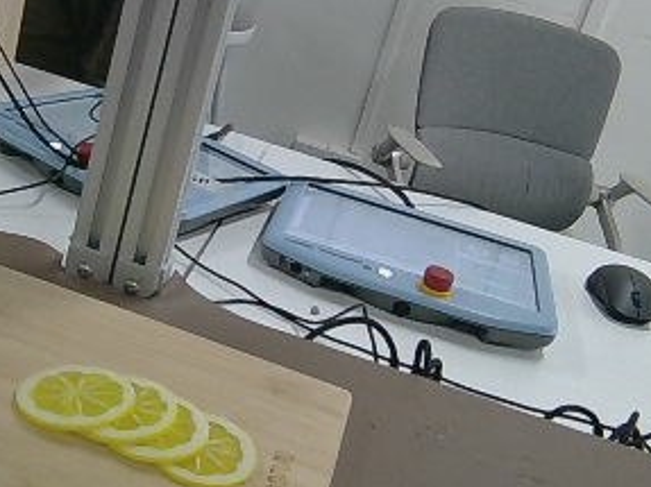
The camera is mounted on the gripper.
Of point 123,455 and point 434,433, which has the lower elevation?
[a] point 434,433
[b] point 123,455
a

